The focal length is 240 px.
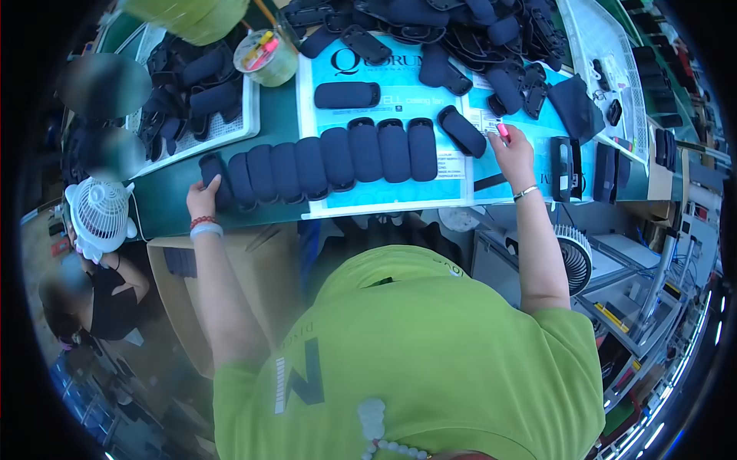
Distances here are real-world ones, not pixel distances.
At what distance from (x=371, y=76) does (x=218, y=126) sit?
33.8 centimetres

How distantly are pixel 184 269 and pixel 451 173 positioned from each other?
756 millimetres

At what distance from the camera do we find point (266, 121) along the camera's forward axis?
389 millimetres

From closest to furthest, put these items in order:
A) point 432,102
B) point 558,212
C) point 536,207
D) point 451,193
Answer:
point 536,207 < point 432,102 < point 451,193 < point 558,212

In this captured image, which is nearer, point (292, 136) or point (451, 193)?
point (292, 136)

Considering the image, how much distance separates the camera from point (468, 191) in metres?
0.47

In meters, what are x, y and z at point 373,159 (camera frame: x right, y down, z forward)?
(-0.014, -0.132, 0.421)

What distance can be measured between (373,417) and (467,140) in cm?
45.7

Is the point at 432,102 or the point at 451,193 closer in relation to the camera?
the point at 432,102

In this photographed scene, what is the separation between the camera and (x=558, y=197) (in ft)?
1.44

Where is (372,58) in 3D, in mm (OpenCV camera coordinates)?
(-16, -335, 365)

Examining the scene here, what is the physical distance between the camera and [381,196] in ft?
1.51

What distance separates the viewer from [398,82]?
0.39m

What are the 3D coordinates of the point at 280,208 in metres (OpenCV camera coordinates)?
(-0.203, -0.045, 0.446)

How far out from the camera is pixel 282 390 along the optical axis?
0.537ft

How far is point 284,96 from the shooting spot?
38.1 centimetres

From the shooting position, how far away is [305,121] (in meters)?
0.40

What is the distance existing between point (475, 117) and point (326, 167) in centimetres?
31.8

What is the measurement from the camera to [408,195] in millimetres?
463

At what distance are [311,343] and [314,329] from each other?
0.02 m

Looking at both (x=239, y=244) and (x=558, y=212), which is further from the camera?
(x=558, y=212)

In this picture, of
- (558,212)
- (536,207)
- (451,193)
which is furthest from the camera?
(558,212)

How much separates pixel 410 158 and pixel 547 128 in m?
0.37
